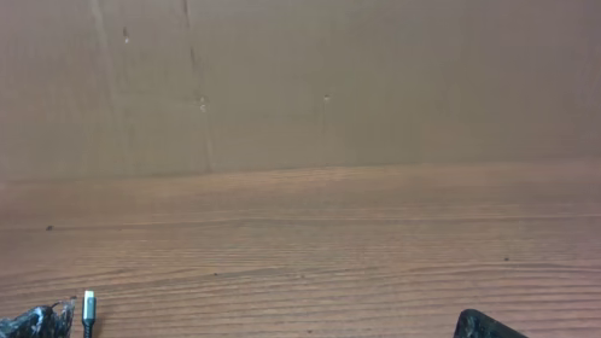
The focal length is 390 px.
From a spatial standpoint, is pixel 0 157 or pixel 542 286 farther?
pixel 0 157

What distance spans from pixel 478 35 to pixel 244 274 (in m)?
0.449

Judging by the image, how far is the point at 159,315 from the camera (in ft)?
1.140

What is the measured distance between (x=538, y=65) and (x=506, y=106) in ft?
0.214

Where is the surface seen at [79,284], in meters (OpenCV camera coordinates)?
(-0.236, 0.123, 0.392)

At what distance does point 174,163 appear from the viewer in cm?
64.3

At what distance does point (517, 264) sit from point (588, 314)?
7.0 cm

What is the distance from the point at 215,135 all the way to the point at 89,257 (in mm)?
268

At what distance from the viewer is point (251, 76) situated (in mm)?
588

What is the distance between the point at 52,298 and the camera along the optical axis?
0.373 m

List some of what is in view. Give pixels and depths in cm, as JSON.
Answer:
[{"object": "brown cardboard wall", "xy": [268, 65], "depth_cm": 58.2}]

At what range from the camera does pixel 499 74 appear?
1.911 ft

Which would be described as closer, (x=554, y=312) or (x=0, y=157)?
(x=554, y=312)

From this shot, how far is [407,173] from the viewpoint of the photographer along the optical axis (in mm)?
601

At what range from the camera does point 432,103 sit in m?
0.599

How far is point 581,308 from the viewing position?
34.3 centimetres

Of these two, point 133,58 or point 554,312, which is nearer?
point 554,312

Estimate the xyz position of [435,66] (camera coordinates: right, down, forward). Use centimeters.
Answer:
(18.9, -14.4, 58.0)
